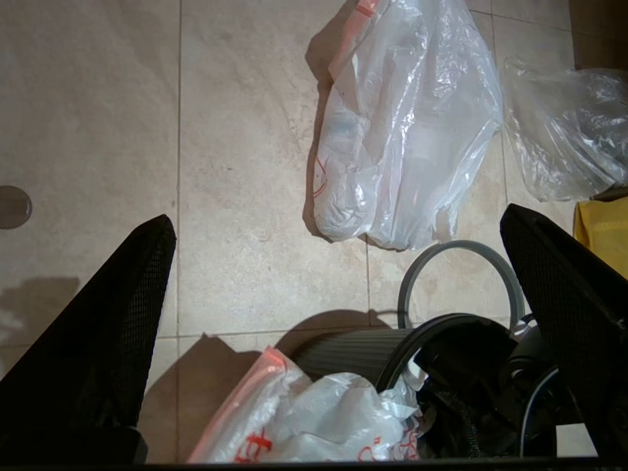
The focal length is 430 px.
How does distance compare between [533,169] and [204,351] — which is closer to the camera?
[204,351]

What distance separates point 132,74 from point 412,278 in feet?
1.811

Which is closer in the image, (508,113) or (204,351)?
(204,351)

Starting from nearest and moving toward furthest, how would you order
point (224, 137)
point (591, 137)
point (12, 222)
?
point (12, 222)
point (224, 137)
point (591, 137)

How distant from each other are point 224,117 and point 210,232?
18.5 centimetres

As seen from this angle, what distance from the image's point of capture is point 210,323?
2.052 feet

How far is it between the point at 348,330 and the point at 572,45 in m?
0.780

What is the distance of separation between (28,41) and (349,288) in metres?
0.595

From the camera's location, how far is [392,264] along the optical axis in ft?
2.417

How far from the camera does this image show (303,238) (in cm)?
69.1

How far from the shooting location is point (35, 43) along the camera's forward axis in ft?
1.932

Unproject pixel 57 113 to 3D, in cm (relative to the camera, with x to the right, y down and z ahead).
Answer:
(-36.1, -17.1, 58.9)

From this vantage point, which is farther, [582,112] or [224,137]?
[582,112]

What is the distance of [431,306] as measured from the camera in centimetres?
75.2

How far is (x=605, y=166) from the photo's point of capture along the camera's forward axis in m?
0.803

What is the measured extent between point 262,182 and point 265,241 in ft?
0.308

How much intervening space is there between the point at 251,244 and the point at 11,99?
0.386m

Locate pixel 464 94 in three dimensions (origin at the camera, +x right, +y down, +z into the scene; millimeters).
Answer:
(227, -215, 659)

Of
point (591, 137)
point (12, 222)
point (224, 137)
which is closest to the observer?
point (12, 222)

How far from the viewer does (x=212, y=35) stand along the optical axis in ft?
2.229

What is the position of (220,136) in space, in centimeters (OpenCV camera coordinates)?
(-14.6, -15.3, 66.5)

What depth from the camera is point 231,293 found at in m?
0.642

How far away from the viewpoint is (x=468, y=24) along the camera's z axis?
67.8cm
